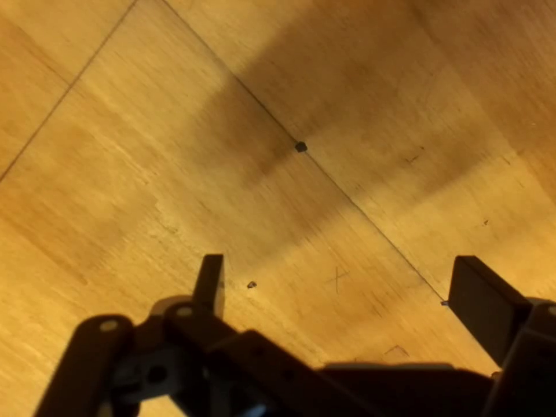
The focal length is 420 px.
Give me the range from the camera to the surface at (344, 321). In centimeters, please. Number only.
26.2
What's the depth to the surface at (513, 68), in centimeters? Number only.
20.4
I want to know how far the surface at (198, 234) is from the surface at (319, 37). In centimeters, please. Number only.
12.2
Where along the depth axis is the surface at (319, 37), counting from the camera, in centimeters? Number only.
20.0
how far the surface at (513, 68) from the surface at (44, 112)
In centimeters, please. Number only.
23.2
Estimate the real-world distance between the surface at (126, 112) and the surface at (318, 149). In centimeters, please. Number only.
10.0
